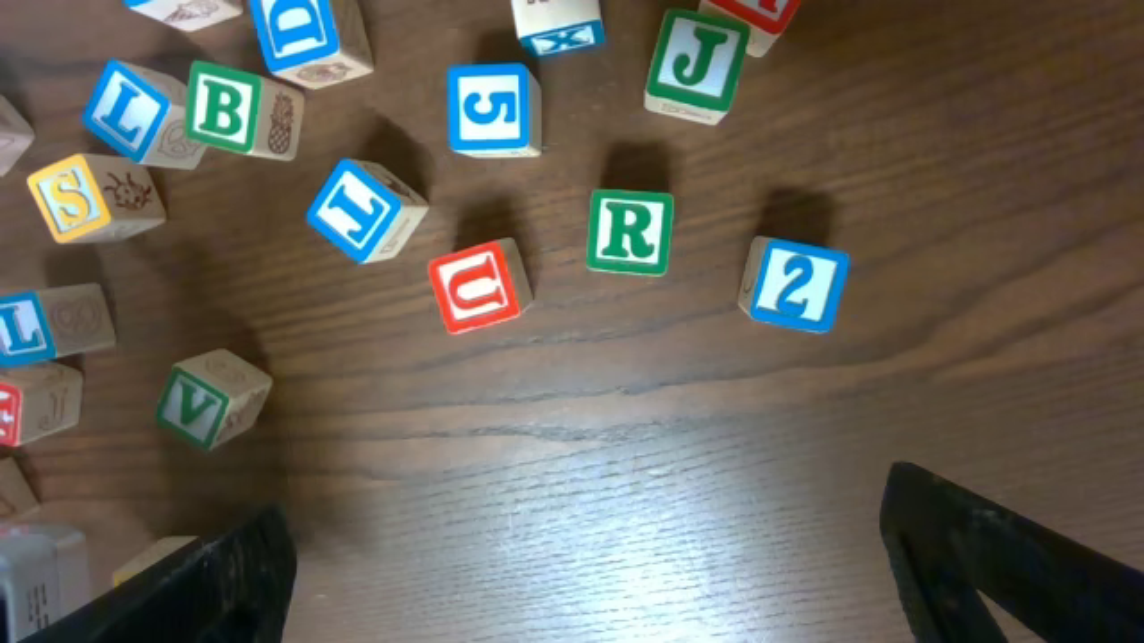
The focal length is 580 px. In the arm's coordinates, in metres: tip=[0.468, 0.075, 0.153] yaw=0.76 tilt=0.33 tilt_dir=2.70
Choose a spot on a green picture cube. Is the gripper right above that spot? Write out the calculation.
Green picture cube: pixel (633, 215)
Spot straight below the gripper: (612, 354)
Offset right in the image ≈ 0.008 m
Offset up in the image ≈ 0.058 m
Image right, in the arm's axes = (cos(yaw), sin(yaw)) = (cos(0.76), sin(0.76)) = (0.725, 0.689)
Image up, in the arm's axes = (-sin(yaw), cos(yaw)) = (-0.689, 0.725)
Move = offset right × image right + offset up × image up = 0.008 × (0.725, 0.689) + 0.058 × (-0.689, 0.725) = (-0.034, 0.048) m
Goal = tip + move = (0.468, 0.075) + (-0.034, 0.048) = (0.434, 0.123) m
Distance to move = √((-0.034)² + 0.048²) = 0.059 m
Lined up (within 0.02 m)? 0.059 ≥ 0.02, so no
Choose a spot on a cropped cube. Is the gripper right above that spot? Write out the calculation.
Cropped cube: pixel (217, 392)
Spot straight below the gripper: (612, 354)
Offset right in the image ≈ -0.166 m
Offset up in the image ≈ -0.015 m
Image right, in the arm's axes = (cos(yaw), sin(yaw)) = (cos(0.76), sin(0.76)) = (0.725, 0.689)
Image up, in the arm's axes = (-sin(yaw), cos(yaw)) = (-0.689, 0.725)
Move = offset right × image right + offset up × image up = -0.166 × (0.725, 0.689) + (-0.015) × (-0.689, 0.725) = (-0.110, -0.125) m
Goal = tip + move = (0.468, 0.075) + (-0.110, -0.125) = (0.358, -0.050) m
Distance to move = √((-0.110)² + (-0.125)²) = 0.167 m
Lined up (within 0.02 m)? 0.167 ≥ 0.02, so no
